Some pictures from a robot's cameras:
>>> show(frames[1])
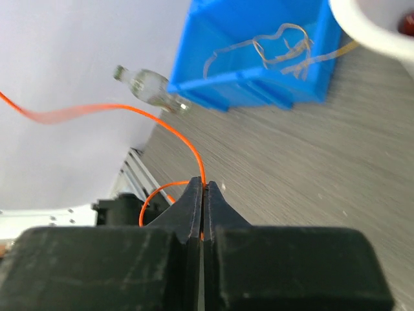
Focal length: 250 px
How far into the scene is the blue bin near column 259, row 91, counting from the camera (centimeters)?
31.6 cm
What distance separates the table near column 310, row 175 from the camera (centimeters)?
32.3 cm
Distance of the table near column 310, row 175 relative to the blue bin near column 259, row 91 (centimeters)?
12.6 cm
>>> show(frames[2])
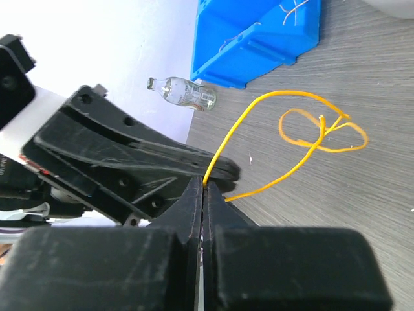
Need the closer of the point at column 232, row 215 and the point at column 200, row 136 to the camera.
The point at column 232, row 215
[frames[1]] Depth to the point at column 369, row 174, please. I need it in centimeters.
27.5 cm
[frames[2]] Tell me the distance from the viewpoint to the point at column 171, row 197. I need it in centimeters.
18.7 cm
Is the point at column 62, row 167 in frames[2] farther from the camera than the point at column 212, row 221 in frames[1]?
Yes
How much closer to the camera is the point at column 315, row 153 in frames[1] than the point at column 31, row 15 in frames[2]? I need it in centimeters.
25.7 cm
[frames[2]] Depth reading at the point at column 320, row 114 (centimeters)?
35.9 cm
